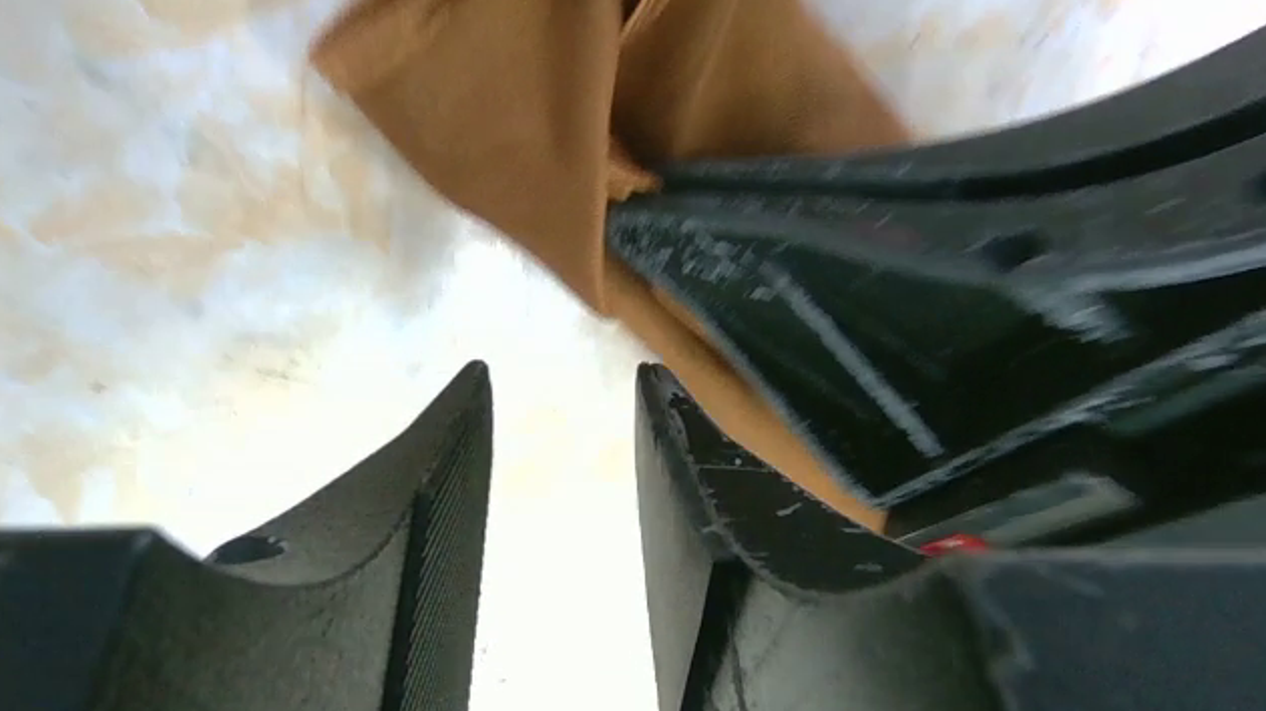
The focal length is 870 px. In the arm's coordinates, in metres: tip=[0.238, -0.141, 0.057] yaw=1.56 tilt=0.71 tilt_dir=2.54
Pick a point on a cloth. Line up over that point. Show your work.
Cloth: at (589, 43)
Where the gripper would land: (475, 308)
Error right in the picture ≈ 0.007 m
Error up in the picture ≈ 0.057 m
Picture right, in the arm's axes = (cos(yaw), sin(yaw)) = (cos(1.56), sin(1.56)) = (0.011, 1.000)
Picture up, in the arm's axes = (-sin(yaw), cos(yaw)) = (-1.000, 0.011)
Move = error right × picture right + error up × picture up = 0.007 × (0.011, 1.000) + 0.057 × (-1.000, 0.011) = (-0.057, 0.008) m
Target = tip + move = (0.238, -0.141) + (-0.057, 0.008) = (0.181, -0.133) m
Length of the move = √((-0.057)² + 0.008²) = 0.058 m
Lined up before the move (within 0.02 m)? 0.058 ≥ 0.02, so no
